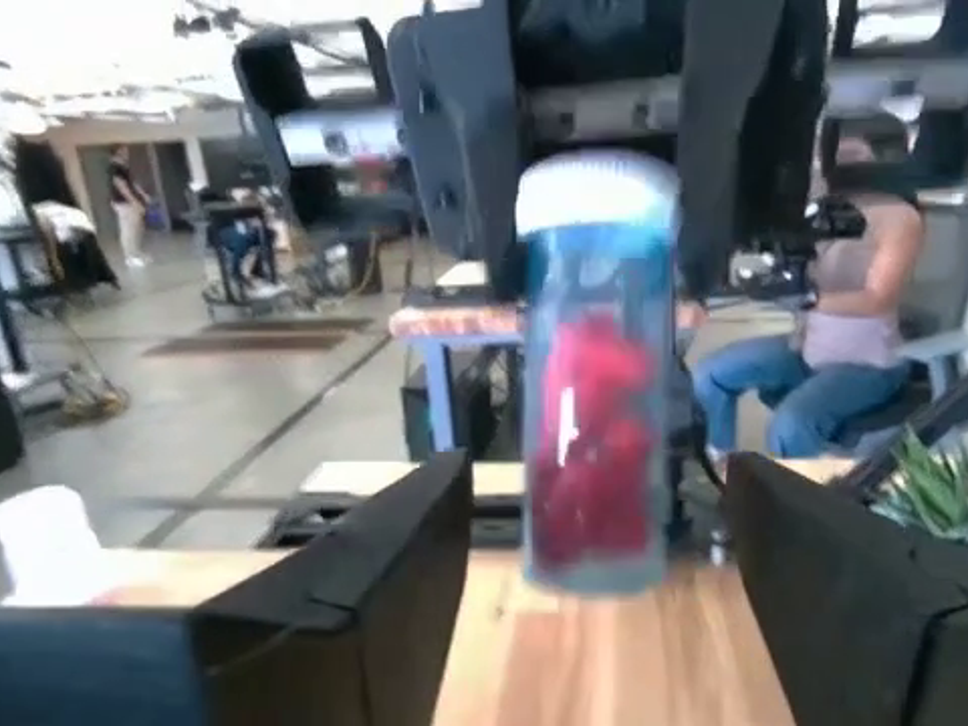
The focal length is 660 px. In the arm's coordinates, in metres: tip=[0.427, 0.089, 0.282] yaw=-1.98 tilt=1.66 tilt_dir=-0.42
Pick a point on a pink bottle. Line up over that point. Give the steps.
Pink bottle: at (597, 374)
Going straight down, the gripper lands at: (613, 482)
Gap right in the picture ≈ -0.002 m
Gap up in the picture ≈ -0.001 m
Picture right, in the arm's axes = (cos(yaw), sin(yaw)) = (cos(-1.98), sin(-1.98)) = (-0.398, -0.917)
Picture up, in the arm's axes = (-sin(yaw), cos(yaw)) = (0.917, -0.398)
Move = gap right × picture right + gap up × picture up = -0.002 × (-0.398, -0.917) + (-0.001) × (0.917, -0.398) = (0.000, 0.002) m
Target = tip + move = (0.427, 0.089) + (0.000, 0.002) = (0.427, 0.091) m
Distance to move = √(0.000² + 0.002²) = 0.002 m
Lined up before the move (within 0.02 m)? 0.002 < 0.02, so yes
